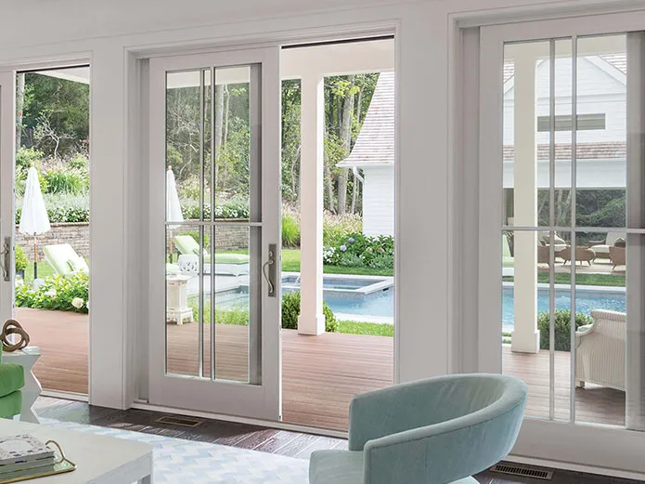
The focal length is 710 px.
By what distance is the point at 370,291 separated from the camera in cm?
1115

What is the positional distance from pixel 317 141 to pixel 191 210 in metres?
2.97

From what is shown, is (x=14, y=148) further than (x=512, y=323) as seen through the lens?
Yes

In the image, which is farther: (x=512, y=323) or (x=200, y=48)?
(x=200, y=48)

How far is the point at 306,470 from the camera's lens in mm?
3340

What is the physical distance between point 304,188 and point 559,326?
4.16 meters

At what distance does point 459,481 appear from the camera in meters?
2.25

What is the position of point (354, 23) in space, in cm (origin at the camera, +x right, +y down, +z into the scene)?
(17, -117, 378)

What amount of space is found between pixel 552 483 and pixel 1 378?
2.69 m

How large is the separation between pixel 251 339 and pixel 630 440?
2.11 metres

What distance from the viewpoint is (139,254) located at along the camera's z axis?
4515 millimetres

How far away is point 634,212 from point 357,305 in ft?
25.7

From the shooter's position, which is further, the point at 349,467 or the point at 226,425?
the point at 226,425

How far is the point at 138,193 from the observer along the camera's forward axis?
450 centimetres

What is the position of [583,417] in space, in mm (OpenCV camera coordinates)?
(1269, 854, 3444)

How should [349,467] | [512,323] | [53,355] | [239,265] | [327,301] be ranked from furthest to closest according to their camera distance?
[327,301]
[53,355]
[239,265]
[512,323]
[349,467]

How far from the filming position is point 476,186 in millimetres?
3695

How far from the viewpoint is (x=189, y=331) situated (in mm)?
4385

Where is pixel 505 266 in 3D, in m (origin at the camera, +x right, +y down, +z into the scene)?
(0.93, 0.12, 3.62)

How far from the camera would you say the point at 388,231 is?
1233cm

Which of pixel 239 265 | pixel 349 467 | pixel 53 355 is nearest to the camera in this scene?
pixel 349 467

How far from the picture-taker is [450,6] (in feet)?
11.8

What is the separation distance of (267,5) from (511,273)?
200 cm
